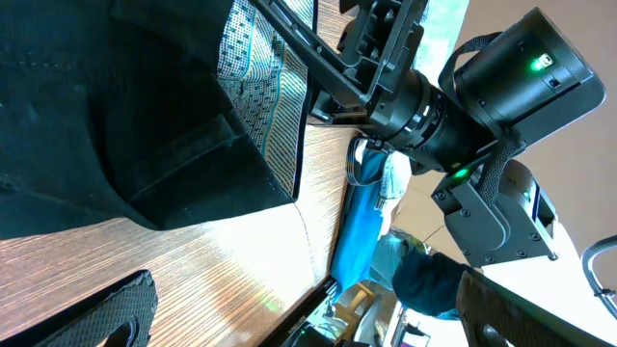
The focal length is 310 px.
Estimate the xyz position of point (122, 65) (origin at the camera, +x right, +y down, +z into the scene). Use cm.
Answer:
(-10.9, -6.4, 18.2)

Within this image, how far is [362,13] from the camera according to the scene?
0.156 meters

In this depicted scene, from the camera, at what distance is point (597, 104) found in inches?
7.09

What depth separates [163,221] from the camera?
0.211 metres

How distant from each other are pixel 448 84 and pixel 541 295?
0.172 m

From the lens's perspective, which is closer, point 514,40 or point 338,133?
point 514,40

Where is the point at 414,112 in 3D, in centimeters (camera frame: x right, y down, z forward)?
(7.0, -4.2, 20.8)

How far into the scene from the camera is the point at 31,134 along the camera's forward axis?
6.29 inches

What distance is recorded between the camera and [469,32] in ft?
2.388

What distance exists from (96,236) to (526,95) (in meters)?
0.295

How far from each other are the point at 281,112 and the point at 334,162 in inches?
9.37

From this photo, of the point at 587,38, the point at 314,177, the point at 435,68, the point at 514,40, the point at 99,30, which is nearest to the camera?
the point at 99,30

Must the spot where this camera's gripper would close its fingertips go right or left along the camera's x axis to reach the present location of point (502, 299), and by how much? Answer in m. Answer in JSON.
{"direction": "right", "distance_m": 0.047}

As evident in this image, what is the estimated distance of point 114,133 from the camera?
0.192 meters

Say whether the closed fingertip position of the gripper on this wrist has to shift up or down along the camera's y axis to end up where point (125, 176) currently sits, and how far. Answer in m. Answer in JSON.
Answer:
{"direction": "up", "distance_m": 0.032}

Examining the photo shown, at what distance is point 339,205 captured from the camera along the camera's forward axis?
21.33 inches

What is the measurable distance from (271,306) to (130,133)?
36.1 cm

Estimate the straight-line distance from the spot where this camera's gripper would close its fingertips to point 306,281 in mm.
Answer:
481

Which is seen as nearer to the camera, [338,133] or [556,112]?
[556,112]

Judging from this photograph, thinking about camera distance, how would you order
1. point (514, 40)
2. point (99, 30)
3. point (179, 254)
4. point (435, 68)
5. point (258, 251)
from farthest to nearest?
point (435, 68)
point (258, 251)
point (179, 254)
point (514, 40)
point (99, 30)

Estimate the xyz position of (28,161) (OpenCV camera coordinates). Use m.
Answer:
(-0.147, -0.007, 0.162)

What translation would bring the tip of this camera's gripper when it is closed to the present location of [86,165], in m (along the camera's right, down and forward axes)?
(-0.131, -0.039, 0.088)

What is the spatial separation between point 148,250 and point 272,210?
15.4 cm

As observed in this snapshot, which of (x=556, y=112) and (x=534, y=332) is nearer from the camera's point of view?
(x=534, y=332)

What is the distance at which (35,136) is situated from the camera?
16.1 centimetres

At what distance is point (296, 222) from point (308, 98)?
23.9cm

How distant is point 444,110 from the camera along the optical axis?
0.730 feet
